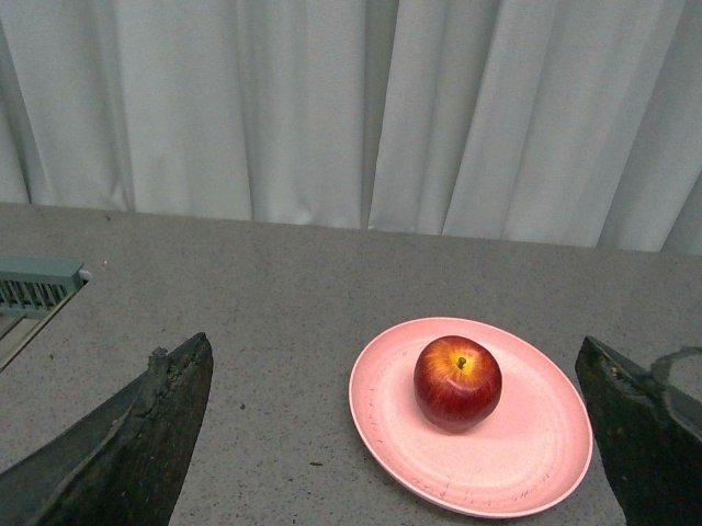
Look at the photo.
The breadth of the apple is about 8.1 cm.
